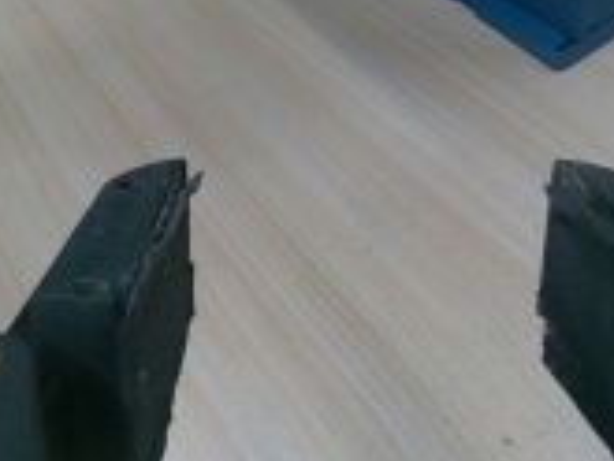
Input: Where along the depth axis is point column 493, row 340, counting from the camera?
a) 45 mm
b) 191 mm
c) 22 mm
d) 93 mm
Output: b
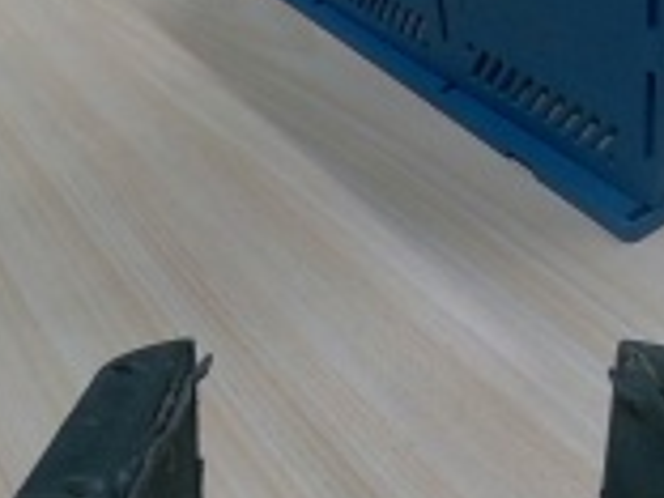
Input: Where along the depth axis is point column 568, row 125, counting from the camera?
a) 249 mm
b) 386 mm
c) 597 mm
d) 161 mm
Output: a
